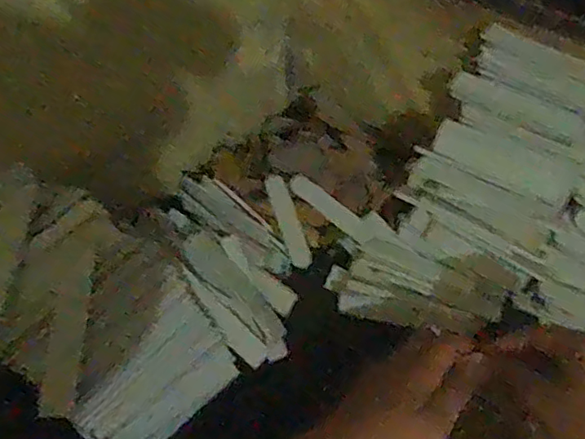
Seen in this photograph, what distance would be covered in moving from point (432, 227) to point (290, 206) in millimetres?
130

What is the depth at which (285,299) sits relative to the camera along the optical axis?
485 mm

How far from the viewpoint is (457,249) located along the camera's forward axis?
0.476 m

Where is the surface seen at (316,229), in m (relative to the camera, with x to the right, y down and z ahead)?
(0.022, 0.009, 0.527)

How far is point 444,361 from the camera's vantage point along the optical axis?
0.453 m

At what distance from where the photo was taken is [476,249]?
0.470 metres

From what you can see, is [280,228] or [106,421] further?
[280,228]

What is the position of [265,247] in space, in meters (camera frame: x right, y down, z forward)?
(-0.023, 0.024, 0.504)

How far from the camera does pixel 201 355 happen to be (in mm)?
435

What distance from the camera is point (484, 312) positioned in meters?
0.462

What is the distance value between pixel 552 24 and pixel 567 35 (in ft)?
0.046

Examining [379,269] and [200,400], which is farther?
[379,269]

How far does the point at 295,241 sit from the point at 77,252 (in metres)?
0.195

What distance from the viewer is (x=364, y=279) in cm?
49.8

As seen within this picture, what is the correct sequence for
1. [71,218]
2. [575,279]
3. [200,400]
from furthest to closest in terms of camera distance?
[575,279] → [200,400] → [71,218]

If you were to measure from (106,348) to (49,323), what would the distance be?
0.041 meters

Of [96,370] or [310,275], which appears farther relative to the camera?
[310,275]

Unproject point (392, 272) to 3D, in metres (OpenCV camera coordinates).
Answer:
(0.086, 0.046, 0.494)

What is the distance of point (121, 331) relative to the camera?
1.314 ft

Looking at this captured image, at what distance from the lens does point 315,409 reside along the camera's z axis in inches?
17.31

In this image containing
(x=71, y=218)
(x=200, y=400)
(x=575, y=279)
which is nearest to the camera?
(x=71, y=218)

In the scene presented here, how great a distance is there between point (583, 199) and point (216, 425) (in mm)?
343

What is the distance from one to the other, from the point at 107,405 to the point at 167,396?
0.140 ft
